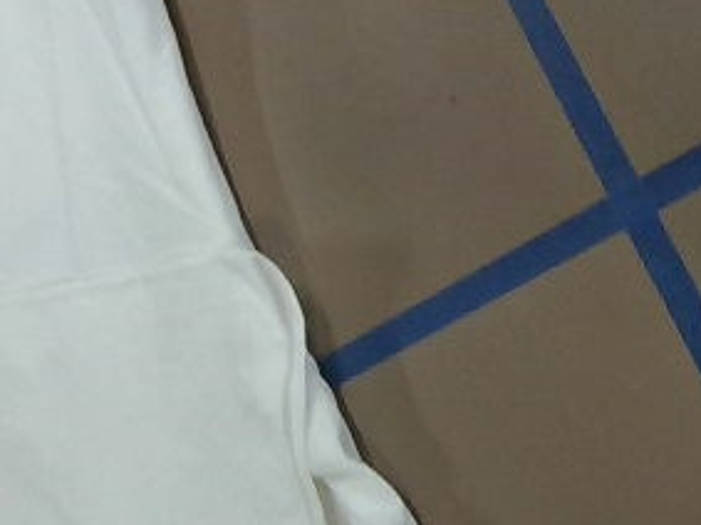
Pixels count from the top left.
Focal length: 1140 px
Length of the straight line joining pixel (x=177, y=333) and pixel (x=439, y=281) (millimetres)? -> approx 94 mm
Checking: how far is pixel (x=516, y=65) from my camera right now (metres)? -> It's roughly 0.313 m from the lens.
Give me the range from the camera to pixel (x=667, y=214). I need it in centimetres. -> Its depth is about 29.4 cm.
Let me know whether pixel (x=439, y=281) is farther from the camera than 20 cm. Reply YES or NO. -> YES
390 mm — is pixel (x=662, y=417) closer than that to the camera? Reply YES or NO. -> YES
